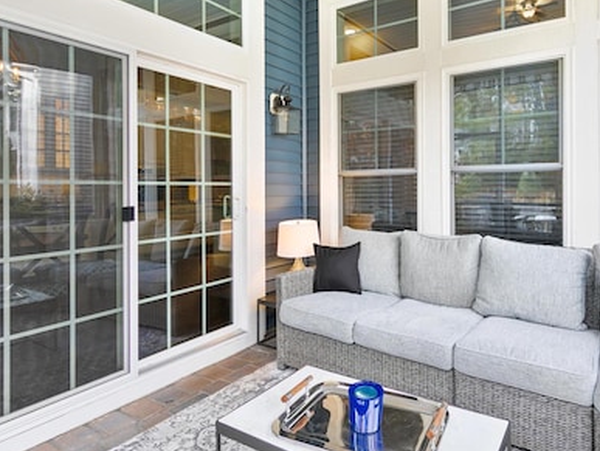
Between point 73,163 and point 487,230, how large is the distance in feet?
9.49

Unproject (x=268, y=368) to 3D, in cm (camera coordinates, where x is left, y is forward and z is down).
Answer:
(19, 329, 103)

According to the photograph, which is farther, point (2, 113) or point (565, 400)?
point (2, 113)

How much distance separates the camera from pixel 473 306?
2695mm

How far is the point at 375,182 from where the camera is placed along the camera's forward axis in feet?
12.5

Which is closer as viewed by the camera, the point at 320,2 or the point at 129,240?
the point at 129,240

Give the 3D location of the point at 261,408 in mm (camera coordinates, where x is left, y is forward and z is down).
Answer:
(132, 1821, 725)

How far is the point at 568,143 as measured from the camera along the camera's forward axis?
104 inches

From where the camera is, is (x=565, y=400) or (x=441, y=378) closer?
(x=565, y=400)

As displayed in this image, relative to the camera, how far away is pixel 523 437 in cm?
202

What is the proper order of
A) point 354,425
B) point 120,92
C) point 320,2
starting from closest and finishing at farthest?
point 354,425, point 120,92, point 320,2

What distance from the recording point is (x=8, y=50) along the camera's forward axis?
2385 mm

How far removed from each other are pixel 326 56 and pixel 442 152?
1538mm

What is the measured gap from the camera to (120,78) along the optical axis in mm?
2833

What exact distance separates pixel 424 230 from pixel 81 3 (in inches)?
111

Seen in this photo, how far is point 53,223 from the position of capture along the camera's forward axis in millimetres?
2634

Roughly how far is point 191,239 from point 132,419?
3.94 feet

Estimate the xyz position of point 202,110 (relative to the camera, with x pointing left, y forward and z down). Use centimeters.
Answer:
(73, 335, -91)

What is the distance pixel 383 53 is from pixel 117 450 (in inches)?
133

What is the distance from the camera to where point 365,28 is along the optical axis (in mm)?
3741

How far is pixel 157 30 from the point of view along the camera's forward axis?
2924 mm

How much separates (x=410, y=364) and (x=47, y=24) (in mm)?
2781

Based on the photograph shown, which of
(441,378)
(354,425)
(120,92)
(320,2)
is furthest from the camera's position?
(320,2)
